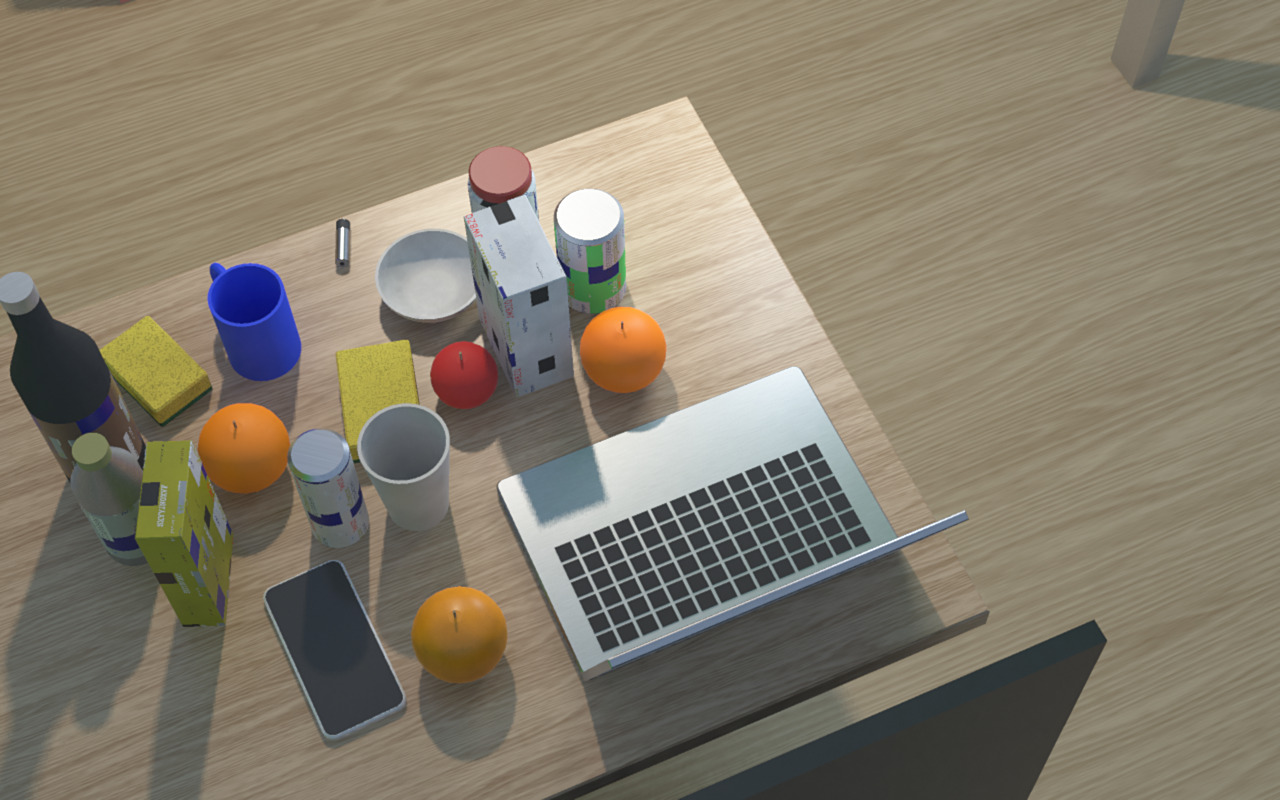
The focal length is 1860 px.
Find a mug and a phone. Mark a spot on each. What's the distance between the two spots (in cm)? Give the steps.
Mug: at (248, 303), depth ≈ 178.8 cm
Phone: at (334, 650), depth ≈ 163.2 cm
Difference across the image ≈ 33.0 cm
Depth difference = 178.8 − 163.2 = 15.6 cm
Distance = √(difference across the image² + depth difference²) = √(33.0² + 15.6²) = 36.5 cm
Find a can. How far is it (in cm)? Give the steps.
Pixel: (328, 487)
Edges: (300, 497), (357, 478)
Size in the image = √((357 − 300)² + (497 − 478)²) = 60 px
Physical size ≈ 5.1 cm
Depth = focal length × physical size ÷ size in the image = 1860 × 5.1 ÷ 60 = 158.1 cm
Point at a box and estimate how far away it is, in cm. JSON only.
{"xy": [520, 295], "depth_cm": 163.4}
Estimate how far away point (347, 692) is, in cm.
161.2
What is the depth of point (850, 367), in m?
2.570
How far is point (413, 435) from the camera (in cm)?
167.1
